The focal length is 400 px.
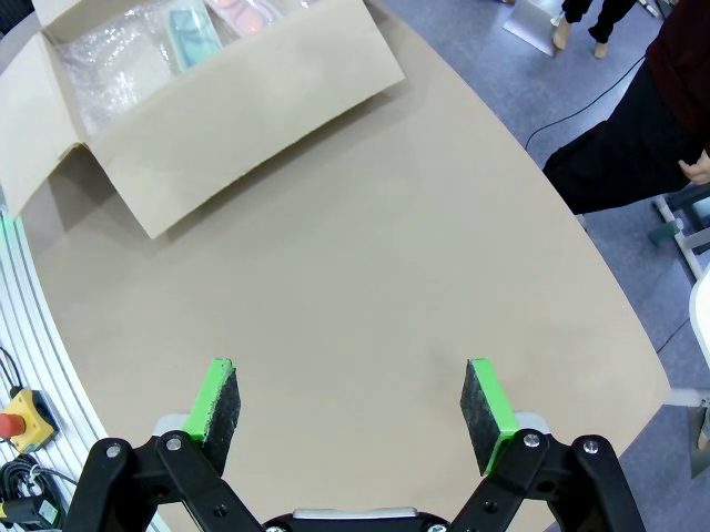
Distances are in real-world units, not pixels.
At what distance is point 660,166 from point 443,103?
1.780 ft

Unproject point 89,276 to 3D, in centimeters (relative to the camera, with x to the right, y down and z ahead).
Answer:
(-31.5, 0.3, 39.9)

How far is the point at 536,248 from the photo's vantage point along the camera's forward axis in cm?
43.0

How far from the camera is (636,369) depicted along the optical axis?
15.93 inches

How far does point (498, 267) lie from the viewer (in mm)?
423

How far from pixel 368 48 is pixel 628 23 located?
7.969ft

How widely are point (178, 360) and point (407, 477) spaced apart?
0.269 m

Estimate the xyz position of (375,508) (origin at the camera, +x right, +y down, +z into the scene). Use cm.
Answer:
(2.0, 24.2, 36.4)

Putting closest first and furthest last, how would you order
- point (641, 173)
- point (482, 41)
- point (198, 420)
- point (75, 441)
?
1. point (198, 420)
2. point (75, 441)
3. point (641, 173)
4. point (482, 41)

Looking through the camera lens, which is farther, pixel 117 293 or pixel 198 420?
pixel 117 293

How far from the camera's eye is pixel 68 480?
45.8cm

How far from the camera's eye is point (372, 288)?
1.352ft

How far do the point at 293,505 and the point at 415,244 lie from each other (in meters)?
0.306

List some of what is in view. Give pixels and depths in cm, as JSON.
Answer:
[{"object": "box", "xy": [210, 111], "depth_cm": 33.7}]

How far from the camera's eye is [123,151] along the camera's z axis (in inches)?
12.34

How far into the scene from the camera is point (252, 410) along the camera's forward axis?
38.1 centimetres

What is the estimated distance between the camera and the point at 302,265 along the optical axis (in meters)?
0.409

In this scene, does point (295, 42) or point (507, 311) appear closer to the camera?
point (295, 42)
